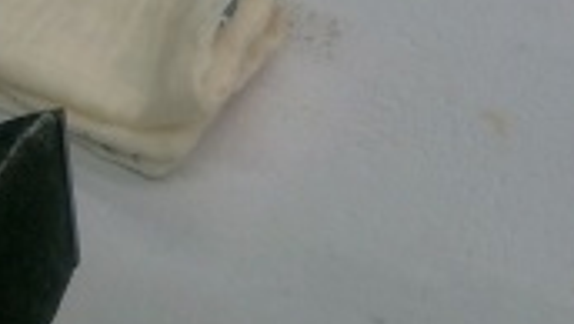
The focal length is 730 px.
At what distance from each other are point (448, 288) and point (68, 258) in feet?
0.300

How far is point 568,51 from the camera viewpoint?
8.42 inches

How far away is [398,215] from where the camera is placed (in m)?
0.176

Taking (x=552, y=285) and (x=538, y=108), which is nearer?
(x=552, y=285)

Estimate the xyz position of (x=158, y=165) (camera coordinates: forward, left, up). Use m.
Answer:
(0.181, 0.032, -0.001)

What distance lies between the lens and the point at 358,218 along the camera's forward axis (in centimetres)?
17.6

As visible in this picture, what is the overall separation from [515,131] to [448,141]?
18mm

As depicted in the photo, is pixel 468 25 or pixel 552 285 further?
pixel 468 25

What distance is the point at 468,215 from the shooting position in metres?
0.176

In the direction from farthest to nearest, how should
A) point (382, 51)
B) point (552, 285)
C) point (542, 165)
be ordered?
point (382, 51) → point (542, 165) → point (552, 285)

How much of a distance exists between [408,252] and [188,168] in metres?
0.059

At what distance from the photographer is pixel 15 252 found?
83 mm

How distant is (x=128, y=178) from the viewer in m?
0.183

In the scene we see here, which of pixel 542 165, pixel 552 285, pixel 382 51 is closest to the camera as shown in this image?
pixel 552 285

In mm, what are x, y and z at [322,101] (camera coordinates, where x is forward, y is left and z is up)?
(201, -10, 17)

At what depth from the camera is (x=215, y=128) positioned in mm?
195

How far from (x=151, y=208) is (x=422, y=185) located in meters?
0.067

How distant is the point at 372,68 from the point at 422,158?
3.6 centimetres

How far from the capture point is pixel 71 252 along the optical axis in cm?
10.3

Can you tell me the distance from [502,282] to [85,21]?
128mm

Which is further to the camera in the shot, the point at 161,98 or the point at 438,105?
the point at 438,105

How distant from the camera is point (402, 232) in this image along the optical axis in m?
0.173

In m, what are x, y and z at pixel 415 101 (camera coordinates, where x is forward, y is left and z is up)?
(0.201, -0.035, 0.017)
